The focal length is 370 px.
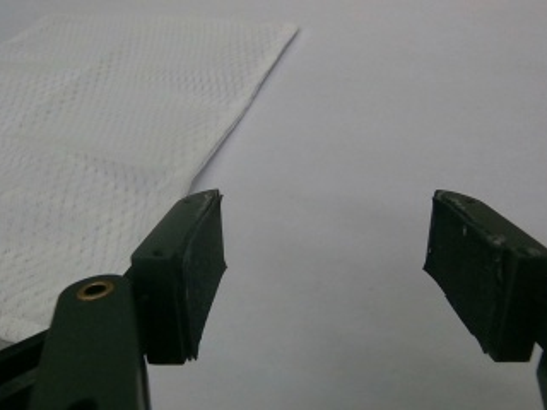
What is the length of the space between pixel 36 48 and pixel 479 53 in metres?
0.399

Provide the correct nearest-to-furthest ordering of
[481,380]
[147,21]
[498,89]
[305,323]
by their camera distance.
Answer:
[481,380]
[305,323]
[498,89]
[147,21]

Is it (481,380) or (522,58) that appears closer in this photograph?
(481,380)

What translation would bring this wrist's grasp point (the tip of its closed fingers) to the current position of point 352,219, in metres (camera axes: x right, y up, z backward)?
(0.020, 0.002, -0.063)

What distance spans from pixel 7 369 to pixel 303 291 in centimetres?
10.6

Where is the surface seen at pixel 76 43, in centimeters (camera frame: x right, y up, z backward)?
(-18.9, 15.6, -37.2)

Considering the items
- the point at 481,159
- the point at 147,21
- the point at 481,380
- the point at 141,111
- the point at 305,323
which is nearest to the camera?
the point at 481,380

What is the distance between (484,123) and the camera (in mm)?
200

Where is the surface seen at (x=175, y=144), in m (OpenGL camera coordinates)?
(-0.061, 0.038, -0.238)

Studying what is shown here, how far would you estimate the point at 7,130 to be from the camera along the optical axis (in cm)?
28.6

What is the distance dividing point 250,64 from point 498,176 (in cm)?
19.6

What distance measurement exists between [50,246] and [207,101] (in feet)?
0.435

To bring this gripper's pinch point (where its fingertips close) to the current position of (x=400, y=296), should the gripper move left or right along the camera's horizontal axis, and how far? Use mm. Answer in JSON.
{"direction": "right", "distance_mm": 33}

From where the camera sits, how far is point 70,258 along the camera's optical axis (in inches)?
7.56

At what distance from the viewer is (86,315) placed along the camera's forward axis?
2.56 inches

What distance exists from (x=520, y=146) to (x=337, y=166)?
0.317ft

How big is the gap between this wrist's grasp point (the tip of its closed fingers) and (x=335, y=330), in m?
0.051

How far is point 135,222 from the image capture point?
0.200m

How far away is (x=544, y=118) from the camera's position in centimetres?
19.3

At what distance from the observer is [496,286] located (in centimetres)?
7.1

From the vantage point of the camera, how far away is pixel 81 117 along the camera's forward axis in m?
0.279

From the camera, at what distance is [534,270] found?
0.066m

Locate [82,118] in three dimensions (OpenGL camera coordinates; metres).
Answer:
(-0.136, 0.062, -0.278)

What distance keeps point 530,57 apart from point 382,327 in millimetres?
216

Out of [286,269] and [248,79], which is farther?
[248,79]

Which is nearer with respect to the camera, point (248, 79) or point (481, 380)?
point (481, 380)

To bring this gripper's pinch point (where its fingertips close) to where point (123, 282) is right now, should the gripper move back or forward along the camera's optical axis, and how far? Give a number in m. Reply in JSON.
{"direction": "back", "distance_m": 0.039}
